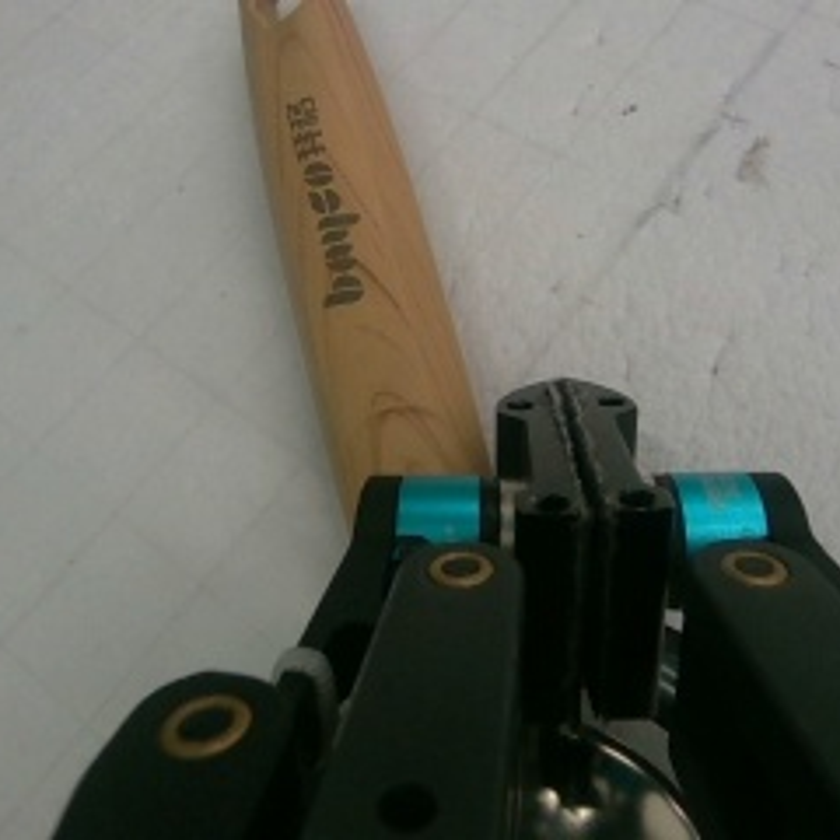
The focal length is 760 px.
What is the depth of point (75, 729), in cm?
10.4
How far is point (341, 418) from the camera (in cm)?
10.6
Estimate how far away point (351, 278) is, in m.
0.117
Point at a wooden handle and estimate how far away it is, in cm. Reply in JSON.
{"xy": [383, 358], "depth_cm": 10.5}
